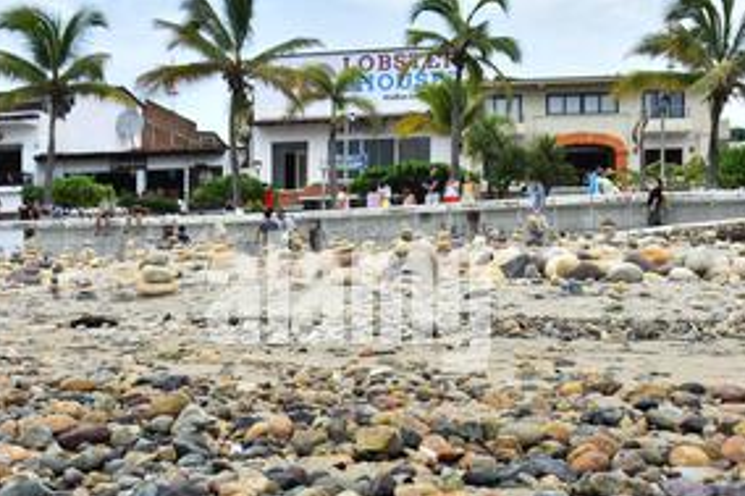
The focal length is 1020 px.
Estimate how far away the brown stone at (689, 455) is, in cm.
399.0
